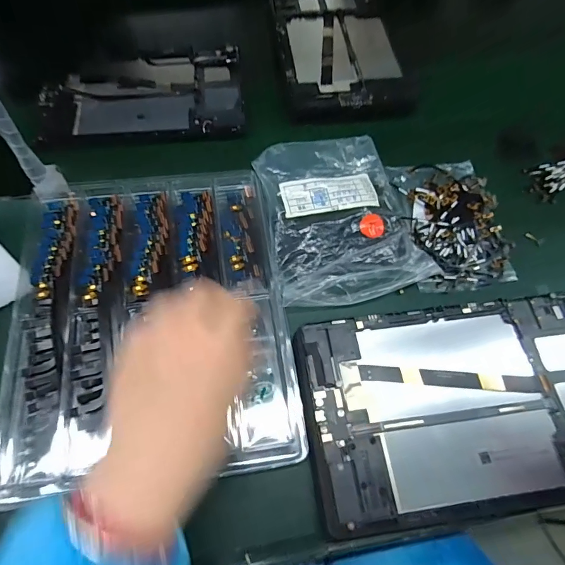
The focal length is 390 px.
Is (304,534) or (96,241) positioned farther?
(96,241)

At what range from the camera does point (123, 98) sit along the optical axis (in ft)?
1.502

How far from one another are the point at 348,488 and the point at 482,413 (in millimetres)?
118

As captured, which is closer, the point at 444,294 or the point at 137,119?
the point at 444,294

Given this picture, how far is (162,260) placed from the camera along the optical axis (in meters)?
0.344

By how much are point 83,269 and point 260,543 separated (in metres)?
0.257

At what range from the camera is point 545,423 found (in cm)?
30.7

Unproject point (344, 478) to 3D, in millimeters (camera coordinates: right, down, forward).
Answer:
(44, 138, 279)

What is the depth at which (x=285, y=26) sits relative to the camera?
0.512 m

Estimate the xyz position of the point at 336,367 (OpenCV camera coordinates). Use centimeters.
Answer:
(4.3, 6.8, 31.3)

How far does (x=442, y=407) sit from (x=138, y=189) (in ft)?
1.094

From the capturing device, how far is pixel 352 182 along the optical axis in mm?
396

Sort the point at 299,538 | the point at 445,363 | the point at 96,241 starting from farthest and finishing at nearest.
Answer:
the point at 445,363
the point at 96,241
the point at 299,538

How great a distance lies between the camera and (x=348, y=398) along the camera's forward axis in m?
0.304

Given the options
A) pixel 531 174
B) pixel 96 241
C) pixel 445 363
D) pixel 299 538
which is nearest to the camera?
pixel 299 538

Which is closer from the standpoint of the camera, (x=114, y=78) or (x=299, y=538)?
(x=299, y=538)

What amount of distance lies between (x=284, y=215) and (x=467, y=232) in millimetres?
188

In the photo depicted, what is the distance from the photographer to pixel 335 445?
0.946ft

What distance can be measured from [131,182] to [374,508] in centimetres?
35.2

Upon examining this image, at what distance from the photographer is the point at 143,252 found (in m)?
0.349

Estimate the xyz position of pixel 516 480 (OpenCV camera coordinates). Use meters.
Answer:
(0.169, 0.143, 0.289)

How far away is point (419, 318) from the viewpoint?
33.2 cm

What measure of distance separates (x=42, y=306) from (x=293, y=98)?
34.8cm
